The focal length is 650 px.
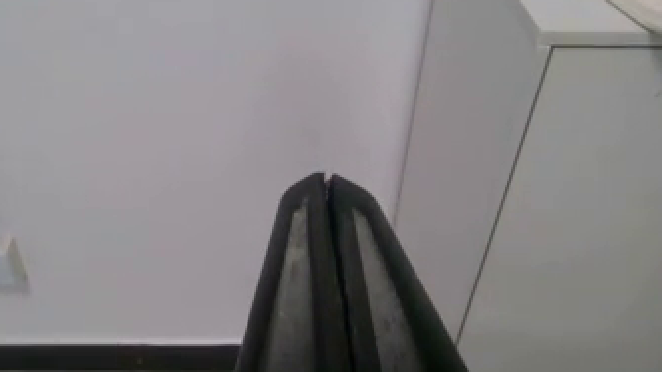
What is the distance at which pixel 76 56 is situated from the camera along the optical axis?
2.535 ft

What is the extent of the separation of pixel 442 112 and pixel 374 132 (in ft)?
0.548

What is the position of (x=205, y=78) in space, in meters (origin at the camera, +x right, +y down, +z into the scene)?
(-0.161, -0.135, 0.812)

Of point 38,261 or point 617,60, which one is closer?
point 617,60

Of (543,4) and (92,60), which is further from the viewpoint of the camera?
(92,60)

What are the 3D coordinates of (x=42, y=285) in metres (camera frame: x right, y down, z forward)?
(-0.473, 0.162, 1.002)

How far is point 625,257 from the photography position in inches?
24.89

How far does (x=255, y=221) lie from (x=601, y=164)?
535 mm

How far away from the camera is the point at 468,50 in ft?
2.082

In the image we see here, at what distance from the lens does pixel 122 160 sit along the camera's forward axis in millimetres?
871

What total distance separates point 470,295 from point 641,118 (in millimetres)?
225

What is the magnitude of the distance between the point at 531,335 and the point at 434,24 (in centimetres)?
36.1

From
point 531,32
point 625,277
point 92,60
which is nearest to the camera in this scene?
point 531,32

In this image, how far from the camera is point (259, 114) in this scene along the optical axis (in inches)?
33.55

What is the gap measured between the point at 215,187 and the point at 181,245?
0.126 metres

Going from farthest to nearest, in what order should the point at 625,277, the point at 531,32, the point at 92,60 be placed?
1. the point at 92,60
2. the point at 625,277
3. the point at 531,32

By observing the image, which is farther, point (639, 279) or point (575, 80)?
point (639, 279)

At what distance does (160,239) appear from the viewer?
0.967 m

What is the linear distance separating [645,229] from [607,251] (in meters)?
0.038

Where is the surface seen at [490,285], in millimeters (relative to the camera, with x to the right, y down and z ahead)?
(152, 97, 635)

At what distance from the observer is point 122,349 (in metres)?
1.101

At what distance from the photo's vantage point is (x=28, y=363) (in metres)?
1.099

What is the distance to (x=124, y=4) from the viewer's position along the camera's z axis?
2.435 feet
